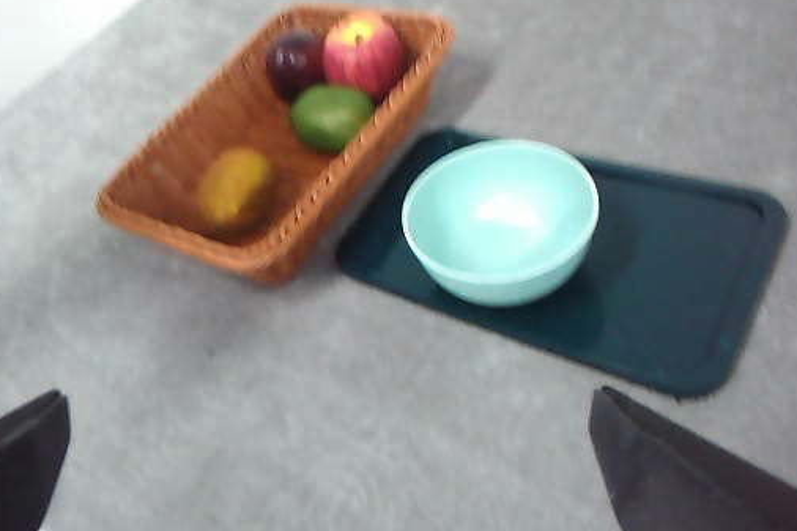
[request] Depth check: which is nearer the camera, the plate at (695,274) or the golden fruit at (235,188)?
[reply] The plate
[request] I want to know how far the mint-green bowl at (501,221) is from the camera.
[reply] 49.7 centimetres
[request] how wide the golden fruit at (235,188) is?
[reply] 6.5 centimetres
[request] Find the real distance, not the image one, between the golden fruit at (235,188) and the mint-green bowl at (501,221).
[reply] 19.9 centimetres
